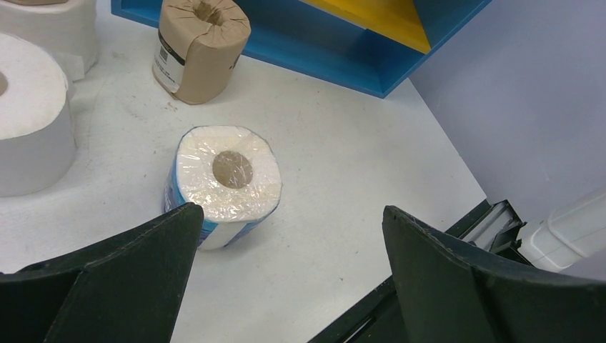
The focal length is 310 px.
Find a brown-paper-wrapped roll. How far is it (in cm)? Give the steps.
Location: (205, 25)
Edges: (159, 44), (238, 56)
Size in the image = √((238 - 159)² + (56 - 44)²) = 80 px
Real size ≈ 9.5 cm
Depth = focal length × real size / size in the image = 310 × 9.5 / 80 = 36.8 cm
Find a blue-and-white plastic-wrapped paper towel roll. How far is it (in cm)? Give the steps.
Location: (224, 176)
Edges: (180, 141), (260, 221)
Size in the image = √((260 - 180)² + (221 - 141)²) = 113 px
Real size ≈ 10.4 cm
Depth = focal length × real size / size in the image = 310 × 10.4 / 113 = 28.5 cm
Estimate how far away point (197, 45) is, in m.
0.349
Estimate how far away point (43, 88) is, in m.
0.255
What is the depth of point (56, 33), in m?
0.307
